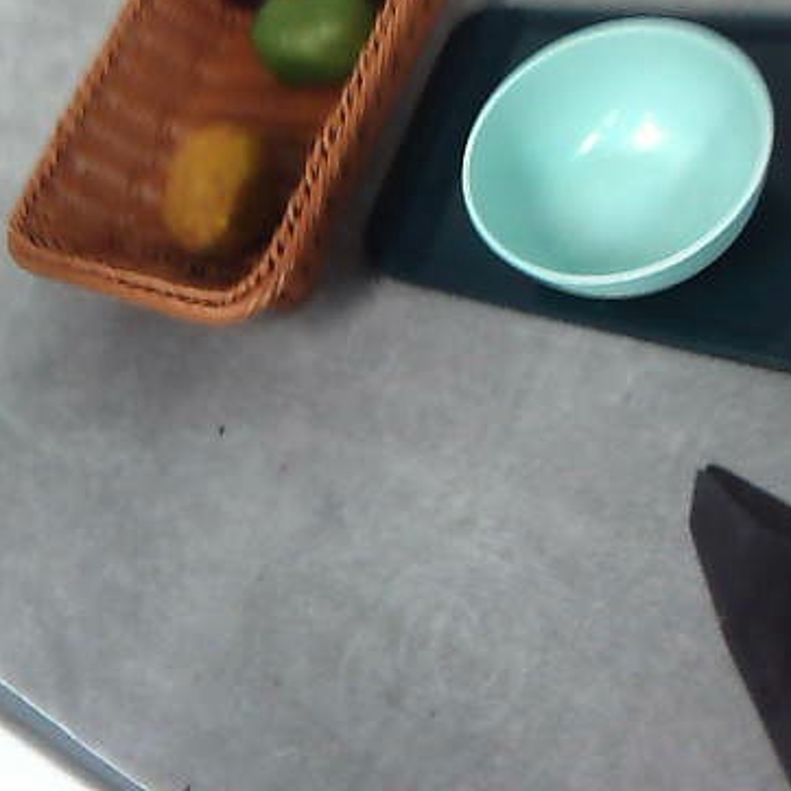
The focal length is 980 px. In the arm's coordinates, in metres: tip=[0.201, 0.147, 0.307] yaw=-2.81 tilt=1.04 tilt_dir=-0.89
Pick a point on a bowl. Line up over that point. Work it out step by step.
Bowl: pixel (615, 158)
Where the gripper would land: (756, 758)
Gap right in the picture ≈ -0.003 m
Gap up in the picture ≈ 0.236 m
Picture right, in the arm's axes = (cos(yaw), sin(yaw)) = (cos(-2.81), sin(-2.81)) = (-0.946, -0.326)
Picture up, in the arm's axes = (-sin(yaw), cos(yaw)) = (0.326, -0.946)
Move = gap right · picture right + gap up · picture up = -0.003 · (-0.946, -0.326) + 0.236 · (0.326, -0.946) = (0.080, -0.222) m
New position = tip + move = (0.201, 0.147) + (0.080, -0.222) = (0.281, -0.075) m
Distance to move = √(0.080² + (-0.222)²) = 0.236 m
Lined up to begin with (within 0.02 m)? 0.236 ≥ 0.02, so no
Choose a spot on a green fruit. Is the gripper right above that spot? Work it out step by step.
Green fruit: pixel (309, 31)
Where the gripper would land: (756, 758)
Gap right in the picture ≈ -0.130 m
Gap up in the picture ≈ 0.328 m
Picture right, in the arm's axes = (cos(yaw), sin(yaw)) = (cos(-2.81), sin(-2.81)) = (-0.946, -0.326)
Picture up, in the arm's axes = (-sin(yaw), cos(yaw)) = (0.326, -0.946)
Move = gap right · picture right + gap up · picture up = -0.130 · (-0.946, -0.326) + 0.328 · (0.326, -0.946) = (0.230, -0.268) m
New position = tip + move = (0.201, 0.147) + (0.230, -0.268) = (0.431, -0.121) m
Distance to move = √(0.230² + (-0.268)²) = 0.353 m
Lined up (within 0.02 m)? 0.353 ≥ 0.02, so no
